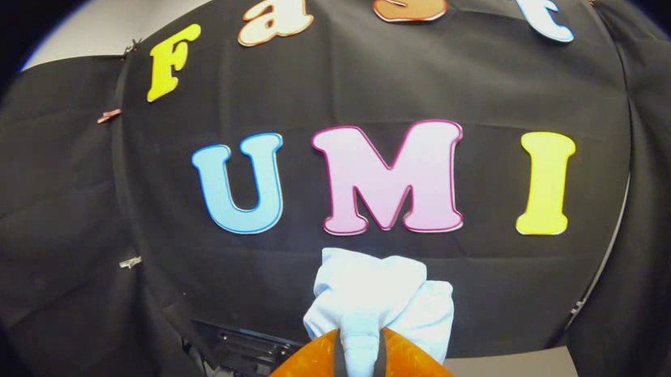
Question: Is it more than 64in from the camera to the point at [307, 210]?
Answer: No.

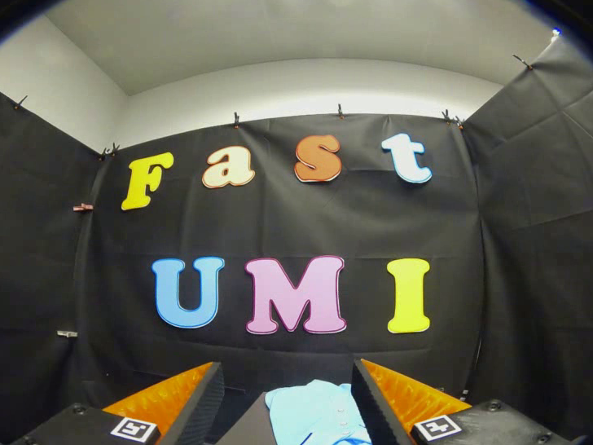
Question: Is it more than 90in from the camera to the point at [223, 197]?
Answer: No.

